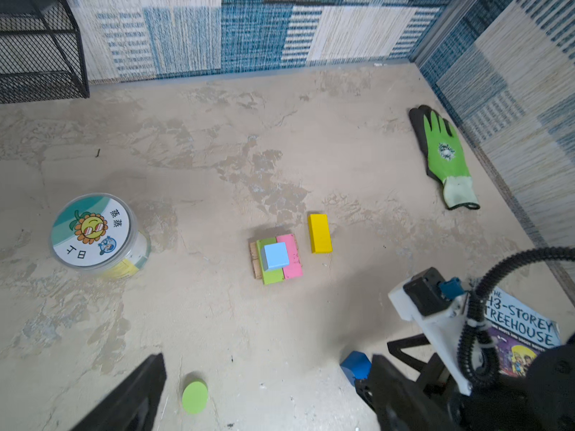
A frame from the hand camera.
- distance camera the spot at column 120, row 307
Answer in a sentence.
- That's 0.303 m.
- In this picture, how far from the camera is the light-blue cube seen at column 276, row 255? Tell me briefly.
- About 0.326 m from the camera.
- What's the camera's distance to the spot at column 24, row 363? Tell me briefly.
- 0.258 m from the camera.
